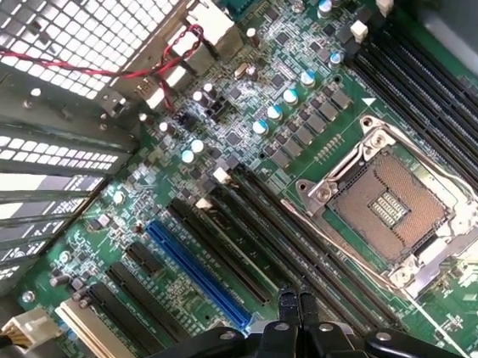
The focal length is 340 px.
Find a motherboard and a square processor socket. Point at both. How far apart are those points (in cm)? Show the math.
Motherboard: pixel (336, 167), depth ≈ 20.4 cm
Square processor socket: pixel (385, 204), depth ≈ 20.5 cm
Difference across the image ≈ 3.8 cm
Depth difference = 20.5 − 20.4 = 0.1 cm
Total distance = √(difference across the image² + depth difference²) = √(3.8² + 0.1²) = 3.8 cm
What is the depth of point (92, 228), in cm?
22.8
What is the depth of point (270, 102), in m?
0.211
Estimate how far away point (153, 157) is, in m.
0.222
